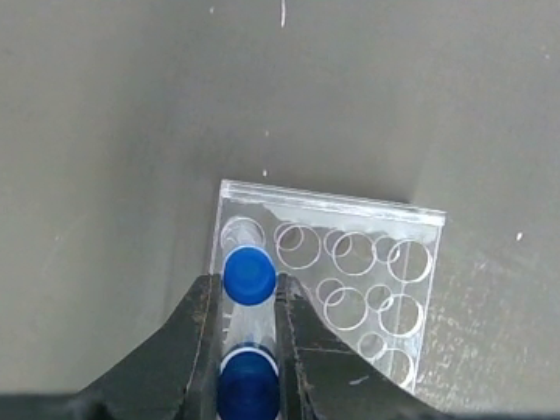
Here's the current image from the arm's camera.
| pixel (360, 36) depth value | 23 centimeters |
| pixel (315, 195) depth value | 24 centimeters |
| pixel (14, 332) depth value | 23 centimeters |
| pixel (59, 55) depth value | 22 centimeters |
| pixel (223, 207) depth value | 23 centimeters |
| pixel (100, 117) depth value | 22 centimeters |
